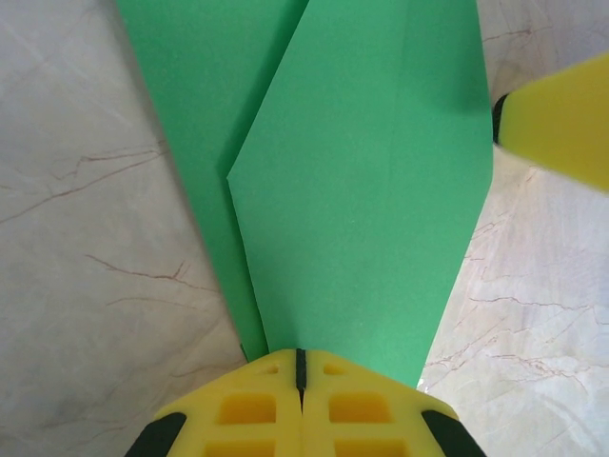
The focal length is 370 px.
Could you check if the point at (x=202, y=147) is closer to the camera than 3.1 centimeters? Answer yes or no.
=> No.
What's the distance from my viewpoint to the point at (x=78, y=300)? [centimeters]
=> In this image, the depth of the point at (x=78, y=300) is roughly 6.7 centimeters.
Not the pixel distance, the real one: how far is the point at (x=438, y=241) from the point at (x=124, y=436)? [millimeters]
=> The distance of the point at (x=438, y=241) from the point at (x=124, y=436) is about 95 millimeters.
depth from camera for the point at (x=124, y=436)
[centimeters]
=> Looking through the camera, the point at (x=124, y=436) is about 7.6 centimeters away.
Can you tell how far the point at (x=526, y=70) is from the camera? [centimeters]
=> The point at (x=526, y=70) appears at a camera distance of 12.2 centimeters.
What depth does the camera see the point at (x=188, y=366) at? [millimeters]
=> The point at (x=188, y=366) appears at a camera distance of 81 millimeters.
